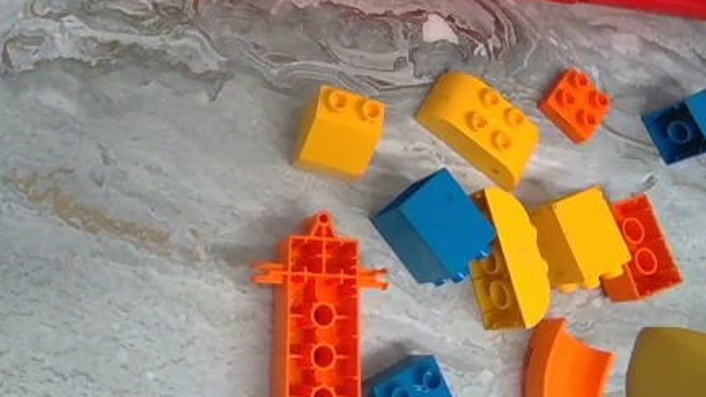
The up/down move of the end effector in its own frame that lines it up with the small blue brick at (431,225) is 8.6 centimetres down.
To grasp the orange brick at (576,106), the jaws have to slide right.
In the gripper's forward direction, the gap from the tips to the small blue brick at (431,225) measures 16.5 centimetres.
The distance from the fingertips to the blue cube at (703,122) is 34.0 centimetres.
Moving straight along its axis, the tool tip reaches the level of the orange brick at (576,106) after 25.7 centimetres.
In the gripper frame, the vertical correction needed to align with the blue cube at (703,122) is 7.5 centimetres down.
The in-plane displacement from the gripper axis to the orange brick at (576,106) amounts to 15.1 centimetres right and 7.0 centimetres down.
